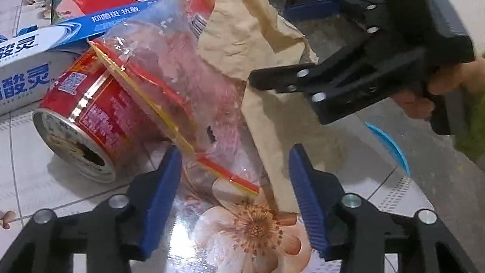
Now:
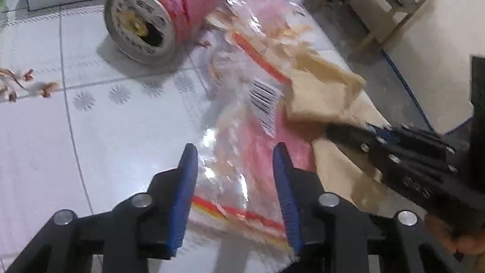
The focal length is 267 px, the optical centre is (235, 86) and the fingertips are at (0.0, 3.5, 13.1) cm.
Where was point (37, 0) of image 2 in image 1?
out of view
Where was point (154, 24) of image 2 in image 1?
[86, 145]
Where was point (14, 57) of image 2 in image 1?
out of view
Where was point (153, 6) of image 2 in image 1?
[74, 130]
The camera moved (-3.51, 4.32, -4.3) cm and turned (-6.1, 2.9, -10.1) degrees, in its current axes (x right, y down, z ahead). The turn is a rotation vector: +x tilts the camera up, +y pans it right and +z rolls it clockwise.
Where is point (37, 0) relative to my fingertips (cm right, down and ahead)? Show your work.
Match in image 1: out of view, so can't triangulate
Depth ~ 16.9 cm
Right of the camera ~ -16.6 cm
Down from the camera ~ -7.2 cm
Offset = (right, down, depth) - fingertips = (-16.6, -7.2, 16.9) - (0.0, 3.5, 13.1) = (-16.6, -10.7, 3.8) cm
Between the fingers? no
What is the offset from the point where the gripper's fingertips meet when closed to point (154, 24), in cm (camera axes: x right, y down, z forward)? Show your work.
Match in image 1: (86, 145)
Lens distortion: too large to triangulate
Depth ~ 16.2 cm
Right of the camera ~ -5.2 cm
Down from the camera ~ -3.9 cm
Offset = (right, down, depth) - fingertips = (-5.2, -3.9, 16.2) - (0.0, 3.5, 13.1) = (-5.2, -7.4, 3.1) cm
Between the fingers? no
